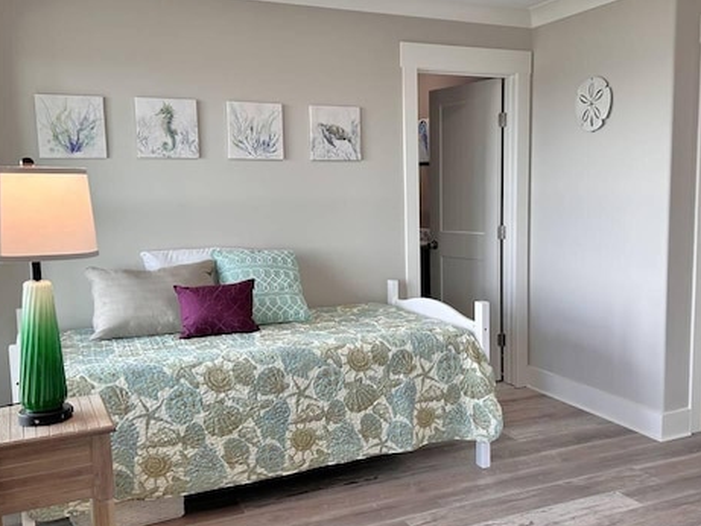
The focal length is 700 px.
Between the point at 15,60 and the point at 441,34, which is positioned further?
the point at 441,34

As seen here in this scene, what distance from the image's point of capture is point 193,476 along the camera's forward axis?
2.88 m

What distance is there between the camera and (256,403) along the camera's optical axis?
296 centimetres

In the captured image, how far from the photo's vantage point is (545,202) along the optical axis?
14.6 feet

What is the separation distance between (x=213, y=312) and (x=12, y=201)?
1.52m

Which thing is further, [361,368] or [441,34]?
[441,34]

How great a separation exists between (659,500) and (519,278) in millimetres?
1905

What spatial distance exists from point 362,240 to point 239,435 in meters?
1.62

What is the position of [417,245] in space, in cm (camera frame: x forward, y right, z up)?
(435, 42, 11)

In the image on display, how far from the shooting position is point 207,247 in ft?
12.6

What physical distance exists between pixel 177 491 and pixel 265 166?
183cm

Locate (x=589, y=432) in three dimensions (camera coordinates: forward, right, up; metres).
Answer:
(3.80, 1.32, -0.94)

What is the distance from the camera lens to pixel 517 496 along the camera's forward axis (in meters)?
3.05

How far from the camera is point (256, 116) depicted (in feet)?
12.7

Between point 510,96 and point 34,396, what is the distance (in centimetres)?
349

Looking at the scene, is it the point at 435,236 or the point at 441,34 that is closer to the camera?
the point at 441,34

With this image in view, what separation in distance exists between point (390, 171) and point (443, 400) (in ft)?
5.03

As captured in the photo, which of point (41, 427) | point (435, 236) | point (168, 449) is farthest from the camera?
point (435, 236)

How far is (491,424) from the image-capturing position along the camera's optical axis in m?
3.30

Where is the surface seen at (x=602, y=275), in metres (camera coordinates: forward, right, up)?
(4.00, 1.47, -0.08)

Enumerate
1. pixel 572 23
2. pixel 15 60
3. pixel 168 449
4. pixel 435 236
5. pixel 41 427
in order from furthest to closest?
pixel 435 236, pixel 572 23, pixel 15 60, pixel 168 449, pixel 41 427

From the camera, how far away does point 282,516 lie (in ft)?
9.73

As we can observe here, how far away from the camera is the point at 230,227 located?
12.8ft
